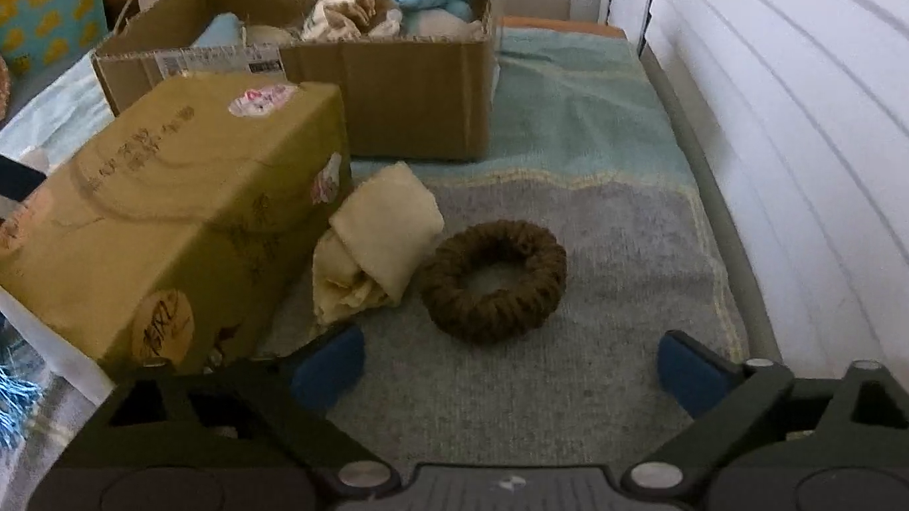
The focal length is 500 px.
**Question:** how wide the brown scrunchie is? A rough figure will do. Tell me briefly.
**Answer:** The brown scrunchie is approximately 2 inches in width.

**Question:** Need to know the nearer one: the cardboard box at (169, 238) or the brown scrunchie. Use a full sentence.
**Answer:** Of the cardboard box at (169, 238) and the brown scrunchie, the lower depth value goes to the cardboard box.

